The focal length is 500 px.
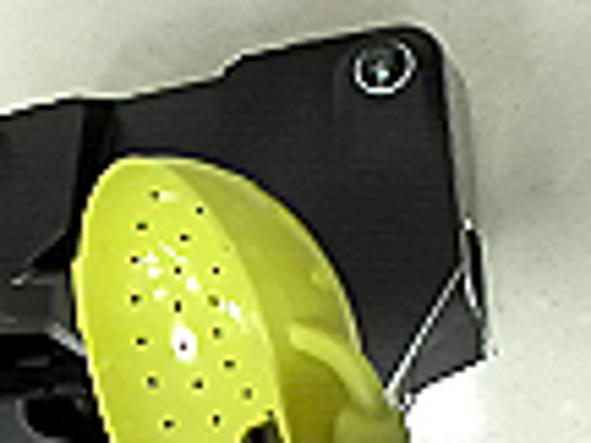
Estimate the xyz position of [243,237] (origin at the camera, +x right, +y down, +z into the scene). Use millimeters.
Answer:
(-16, 5, 151)

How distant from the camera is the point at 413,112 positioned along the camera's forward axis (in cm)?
45.9

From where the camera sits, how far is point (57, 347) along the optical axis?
34.9cm

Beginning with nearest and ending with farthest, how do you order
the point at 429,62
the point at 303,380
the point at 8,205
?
the point at 303,380 < the point at 429,62 < the point at 8,205

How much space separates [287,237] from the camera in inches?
6.51

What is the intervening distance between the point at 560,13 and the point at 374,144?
1.462ft

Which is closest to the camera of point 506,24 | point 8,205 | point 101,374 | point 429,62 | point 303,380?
point 303,380

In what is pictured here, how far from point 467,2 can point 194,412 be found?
0.75 m

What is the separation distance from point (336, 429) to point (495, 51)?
72.9 cm

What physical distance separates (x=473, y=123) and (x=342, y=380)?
2.178ft

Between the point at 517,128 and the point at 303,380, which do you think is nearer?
the point at 303,380

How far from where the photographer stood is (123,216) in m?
0.20

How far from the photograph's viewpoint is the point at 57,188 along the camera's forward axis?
575 mm

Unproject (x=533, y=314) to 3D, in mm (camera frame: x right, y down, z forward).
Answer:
(306, 121, 670)

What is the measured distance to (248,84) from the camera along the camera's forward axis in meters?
0.52

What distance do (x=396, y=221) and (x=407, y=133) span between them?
8.2 cm

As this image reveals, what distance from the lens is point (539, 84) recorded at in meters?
0.71

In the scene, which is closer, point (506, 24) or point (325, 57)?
point (325, 57)

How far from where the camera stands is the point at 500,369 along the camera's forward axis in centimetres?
67.0

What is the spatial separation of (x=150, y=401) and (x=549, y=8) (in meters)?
0.76

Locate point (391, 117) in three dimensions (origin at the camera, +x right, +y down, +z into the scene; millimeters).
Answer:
(86, -95, 465)

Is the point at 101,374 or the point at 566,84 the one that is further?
the point at 566,84

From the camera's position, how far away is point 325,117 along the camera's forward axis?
48.6cm
